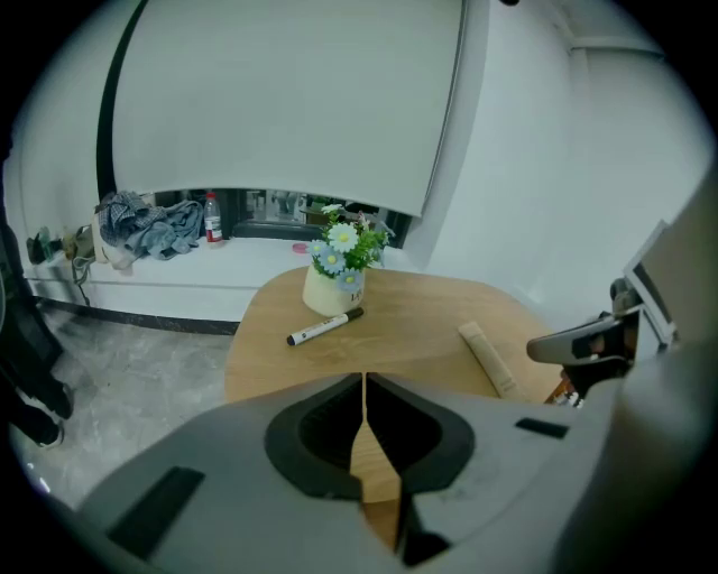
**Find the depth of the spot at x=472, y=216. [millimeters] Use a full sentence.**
The z-distance from the camera to the spot at x=472, y=216 is 631 mm.

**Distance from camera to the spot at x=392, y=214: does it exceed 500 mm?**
Yes.

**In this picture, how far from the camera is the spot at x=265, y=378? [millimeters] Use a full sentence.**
From the lens, the spot at x=265, y=378 is about 178 mm away.

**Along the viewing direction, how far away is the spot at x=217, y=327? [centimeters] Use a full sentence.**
The spot at x=217, y=327 is at a depth of 57.4 cm.

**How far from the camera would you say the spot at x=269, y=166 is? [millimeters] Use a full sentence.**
Measured from the camera, the spot at x=269, y=166 is 520 mm away.

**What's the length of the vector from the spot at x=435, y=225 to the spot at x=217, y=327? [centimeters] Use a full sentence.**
A straight line from the spot at x=435, y=225 to the spot at x=217, y=327 would be 103.1 cm long.

